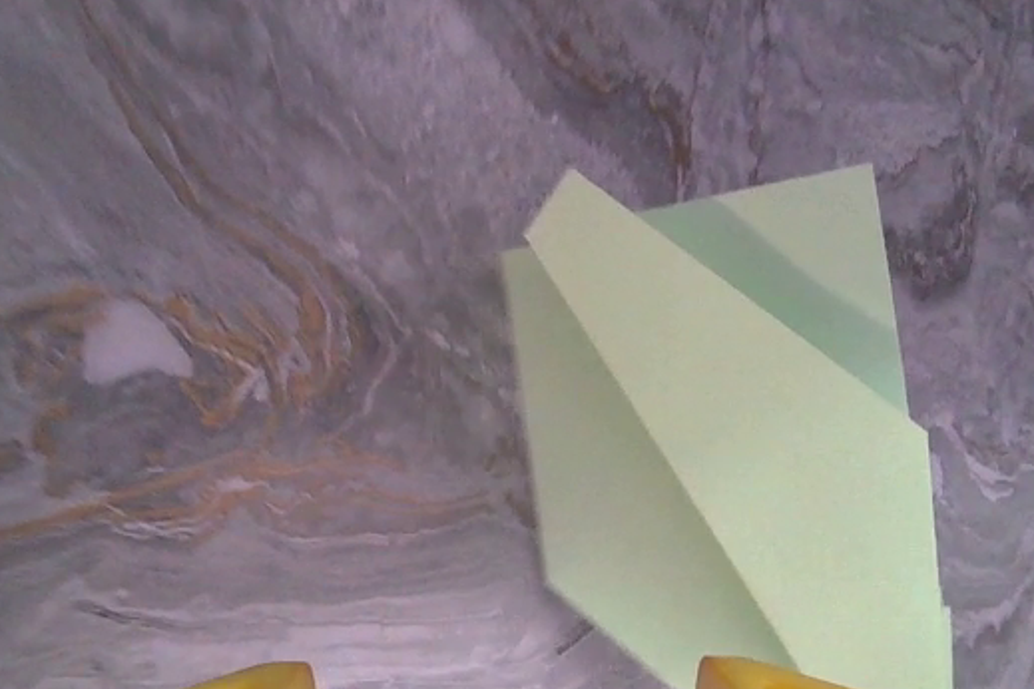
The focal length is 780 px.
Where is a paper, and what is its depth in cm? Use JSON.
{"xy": [732, 457], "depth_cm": 17.2}
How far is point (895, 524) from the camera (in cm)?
17.5
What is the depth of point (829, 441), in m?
0.170
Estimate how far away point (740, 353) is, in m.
0.166
